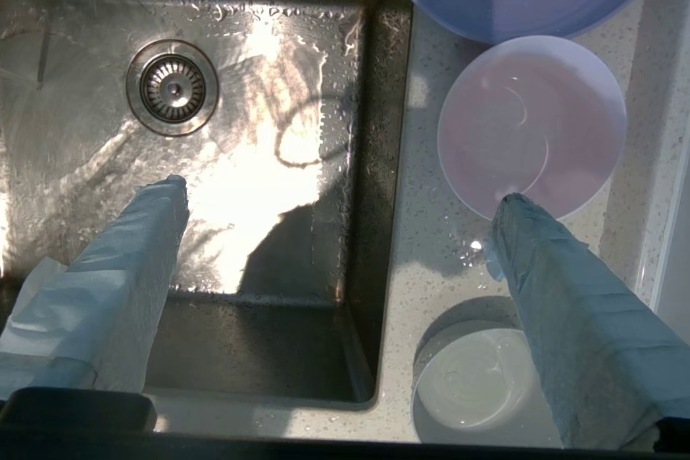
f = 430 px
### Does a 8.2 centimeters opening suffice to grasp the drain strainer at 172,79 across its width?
no

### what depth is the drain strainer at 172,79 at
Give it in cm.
about 53.9 centimeters

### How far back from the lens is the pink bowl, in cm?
about 31.1 centimeters

